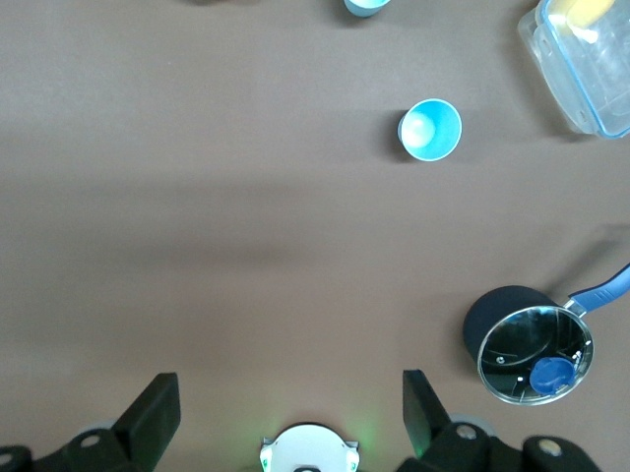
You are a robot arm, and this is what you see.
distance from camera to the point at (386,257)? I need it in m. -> 0.625 m
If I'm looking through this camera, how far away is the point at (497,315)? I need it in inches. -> 22.2 in
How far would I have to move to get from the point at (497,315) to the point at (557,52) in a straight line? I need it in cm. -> 36.9 cm
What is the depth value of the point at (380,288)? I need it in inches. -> 25.2 in
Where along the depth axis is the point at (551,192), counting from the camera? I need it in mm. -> 588 mm
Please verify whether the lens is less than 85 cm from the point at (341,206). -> yes
